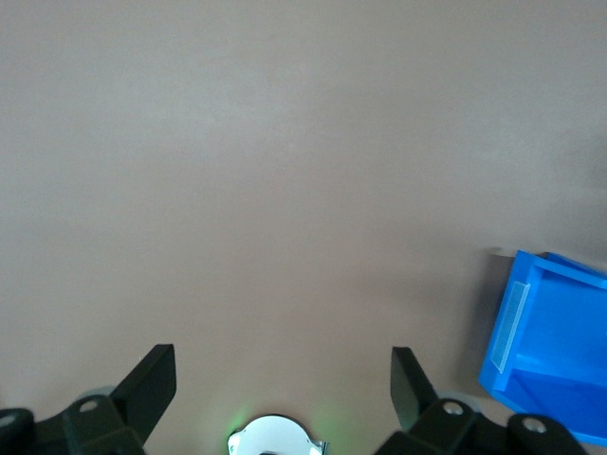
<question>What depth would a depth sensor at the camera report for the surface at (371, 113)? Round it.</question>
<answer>61 centimeters</answer>
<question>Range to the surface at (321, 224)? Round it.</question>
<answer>64 centimeters</answer>
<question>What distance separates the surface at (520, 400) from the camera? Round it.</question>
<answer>58 centimeters</answer>
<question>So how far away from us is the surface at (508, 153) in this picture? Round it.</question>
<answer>60 centimeters</answer>
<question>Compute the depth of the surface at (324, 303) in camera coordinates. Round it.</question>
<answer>67 centimeters</answer>
